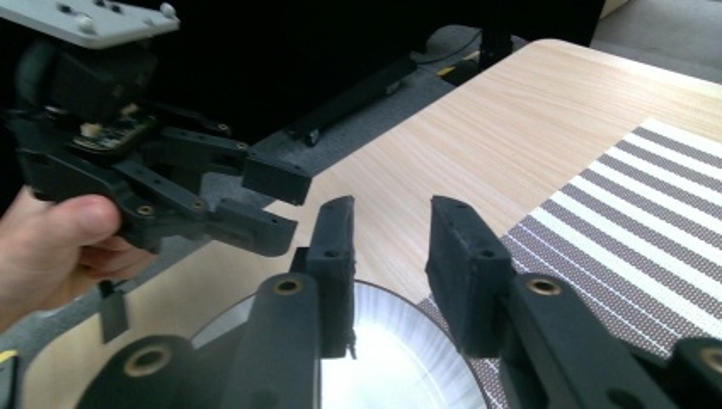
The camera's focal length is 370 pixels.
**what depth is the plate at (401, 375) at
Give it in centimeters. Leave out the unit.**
21.0

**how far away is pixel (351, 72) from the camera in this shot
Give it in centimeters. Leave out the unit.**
135.4

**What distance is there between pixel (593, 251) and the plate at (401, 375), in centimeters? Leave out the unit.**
15.5

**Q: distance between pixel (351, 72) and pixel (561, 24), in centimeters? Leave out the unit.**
71.3

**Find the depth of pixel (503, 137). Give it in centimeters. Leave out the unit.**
34.0

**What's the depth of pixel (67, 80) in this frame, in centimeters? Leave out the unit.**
16.2

